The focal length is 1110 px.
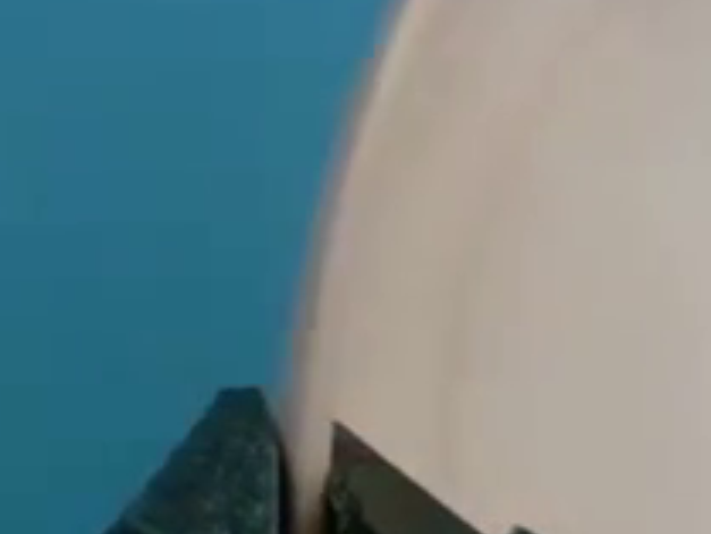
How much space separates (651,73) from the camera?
0.465 ft

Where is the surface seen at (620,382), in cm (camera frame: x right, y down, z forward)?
(3.2, 1.4, 14.5)

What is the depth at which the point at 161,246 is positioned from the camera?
0.282 meters

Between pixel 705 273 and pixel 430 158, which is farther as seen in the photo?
pixel 705 273

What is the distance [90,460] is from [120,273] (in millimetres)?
50

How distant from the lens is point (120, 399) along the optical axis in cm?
25.7

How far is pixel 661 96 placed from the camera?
14.3 centimetres

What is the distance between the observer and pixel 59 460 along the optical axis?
9.63 inches

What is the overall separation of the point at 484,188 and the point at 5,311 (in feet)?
0.529

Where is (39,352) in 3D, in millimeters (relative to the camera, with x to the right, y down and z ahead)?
(-75, 20, 255)

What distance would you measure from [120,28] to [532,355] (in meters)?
0.211

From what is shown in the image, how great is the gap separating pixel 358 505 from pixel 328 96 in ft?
0.840

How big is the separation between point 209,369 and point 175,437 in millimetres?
20

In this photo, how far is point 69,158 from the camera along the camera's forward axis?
0.284 m

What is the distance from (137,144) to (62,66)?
0.104 feet

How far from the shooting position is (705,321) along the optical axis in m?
0.152

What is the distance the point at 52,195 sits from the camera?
27.7 cm

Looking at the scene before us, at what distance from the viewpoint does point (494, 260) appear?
0.133 m

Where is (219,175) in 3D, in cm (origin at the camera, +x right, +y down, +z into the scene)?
(-3.8, -2.5, 30.0)
